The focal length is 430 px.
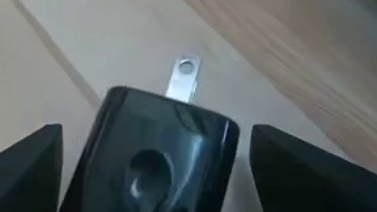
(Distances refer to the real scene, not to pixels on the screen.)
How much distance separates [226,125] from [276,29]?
60mm

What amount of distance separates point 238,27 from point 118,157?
0.072 metres

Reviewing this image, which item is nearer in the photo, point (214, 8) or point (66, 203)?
point (66, 203)

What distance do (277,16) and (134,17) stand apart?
0.048m

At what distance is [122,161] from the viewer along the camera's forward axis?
8.8 cm

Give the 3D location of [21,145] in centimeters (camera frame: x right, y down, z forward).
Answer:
(-3.5, 0.9, 8.6)

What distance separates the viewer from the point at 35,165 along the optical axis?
79mm

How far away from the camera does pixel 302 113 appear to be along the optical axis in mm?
132

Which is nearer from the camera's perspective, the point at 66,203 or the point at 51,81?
the point at 66,203

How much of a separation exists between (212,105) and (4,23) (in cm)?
7.4

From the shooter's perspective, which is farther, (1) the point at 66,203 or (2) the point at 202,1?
(2) the point at 202,1

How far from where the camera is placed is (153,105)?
93 millimetres

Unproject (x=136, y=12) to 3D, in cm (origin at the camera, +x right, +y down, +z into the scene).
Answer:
(-1.8, -3.2, 14.1)

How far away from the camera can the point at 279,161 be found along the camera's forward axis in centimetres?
9.7

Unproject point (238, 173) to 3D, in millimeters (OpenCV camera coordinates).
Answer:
(13, 18, 123)

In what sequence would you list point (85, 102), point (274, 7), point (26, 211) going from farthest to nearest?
point (274, 7) → point (85, 102) → point (26, 211)

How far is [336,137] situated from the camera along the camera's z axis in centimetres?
13.0

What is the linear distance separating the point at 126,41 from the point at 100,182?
0.062 metres

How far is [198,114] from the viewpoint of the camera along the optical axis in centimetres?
9.4

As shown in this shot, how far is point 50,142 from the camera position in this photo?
90mm

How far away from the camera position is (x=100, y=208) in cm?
8.4

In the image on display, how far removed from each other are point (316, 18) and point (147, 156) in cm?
8.5

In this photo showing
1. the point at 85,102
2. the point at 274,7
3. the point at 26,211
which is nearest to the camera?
the point at 26,211
